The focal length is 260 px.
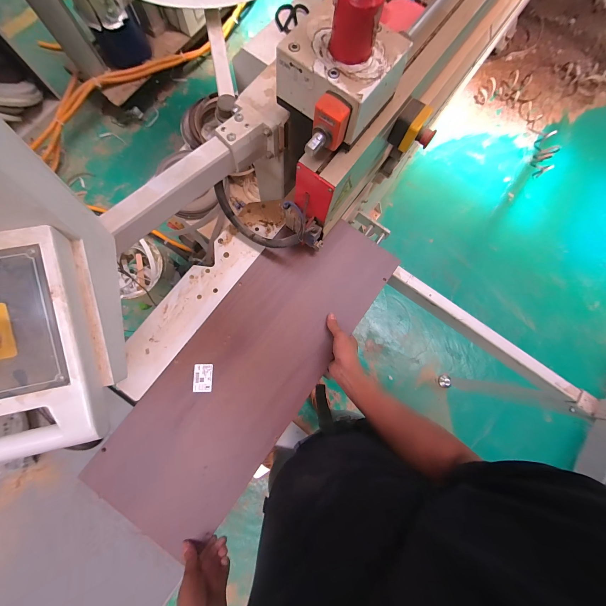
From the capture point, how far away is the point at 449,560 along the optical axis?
185mm

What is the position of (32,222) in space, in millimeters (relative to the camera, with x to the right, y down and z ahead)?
(-290, -87, 279)

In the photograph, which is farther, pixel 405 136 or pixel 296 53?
pixel 405 136

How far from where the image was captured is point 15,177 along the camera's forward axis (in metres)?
0.243

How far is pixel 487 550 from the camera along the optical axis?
0.178 meters

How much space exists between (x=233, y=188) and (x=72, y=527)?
1053 millimetres

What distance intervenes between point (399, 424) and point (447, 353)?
129.4 centimetres

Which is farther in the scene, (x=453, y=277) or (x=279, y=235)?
(x=453, y=277)

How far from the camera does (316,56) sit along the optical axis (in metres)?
0.380

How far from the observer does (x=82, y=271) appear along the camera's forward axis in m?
0.322

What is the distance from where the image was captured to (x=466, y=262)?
5.226ft

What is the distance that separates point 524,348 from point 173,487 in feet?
6.335

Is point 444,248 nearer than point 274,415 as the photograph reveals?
No

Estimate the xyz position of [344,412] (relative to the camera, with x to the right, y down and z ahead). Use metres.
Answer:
(0.116, 0.302, 0.720)

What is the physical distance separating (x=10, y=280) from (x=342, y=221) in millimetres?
608

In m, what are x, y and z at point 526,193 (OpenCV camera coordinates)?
(1.407, -0.691, 1.641)

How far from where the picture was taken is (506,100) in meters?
1.775

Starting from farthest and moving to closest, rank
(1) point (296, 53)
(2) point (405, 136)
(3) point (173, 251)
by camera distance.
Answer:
1. (3) point (173, 251)
2. (2) point (405, 136)
3. (1) point (296, 53)

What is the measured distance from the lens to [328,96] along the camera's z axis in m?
0.380

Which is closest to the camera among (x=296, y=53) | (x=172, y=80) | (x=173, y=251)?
(x=296, y=53)

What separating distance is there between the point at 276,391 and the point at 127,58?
6.965 feet

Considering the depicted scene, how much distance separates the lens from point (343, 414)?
2.324ft

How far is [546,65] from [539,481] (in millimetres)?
2842
